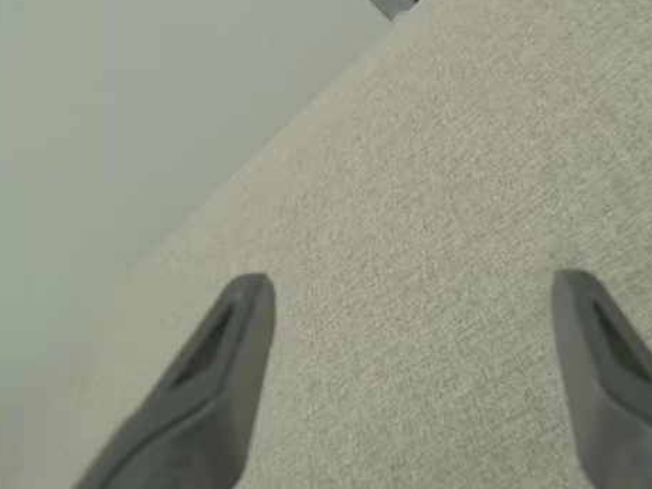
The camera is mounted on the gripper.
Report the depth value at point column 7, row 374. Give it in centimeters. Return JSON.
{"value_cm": 116.6}

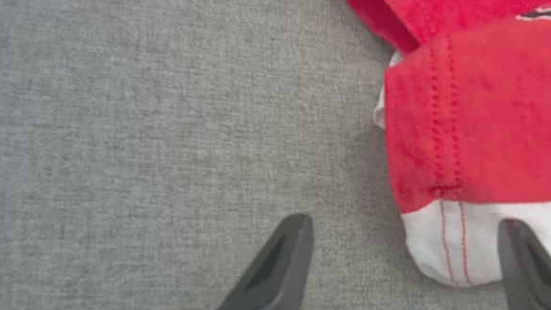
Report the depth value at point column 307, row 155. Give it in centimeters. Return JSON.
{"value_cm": 14.9}

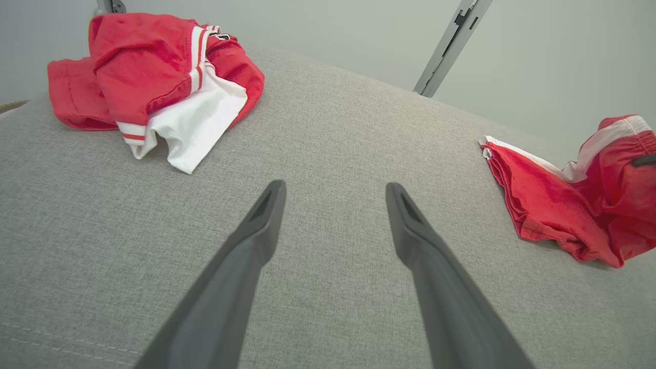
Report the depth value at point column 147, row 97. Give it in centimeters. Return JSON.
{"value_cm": 20.1}

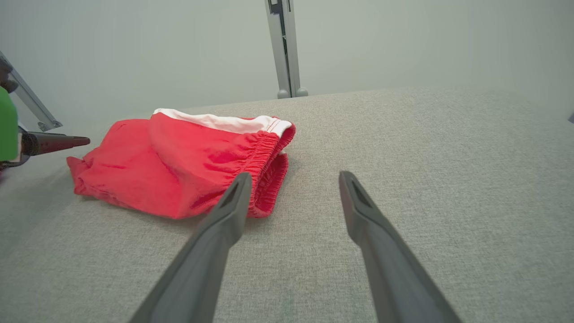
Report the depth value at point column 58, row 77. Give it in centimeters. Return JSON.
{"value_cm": 78.8}

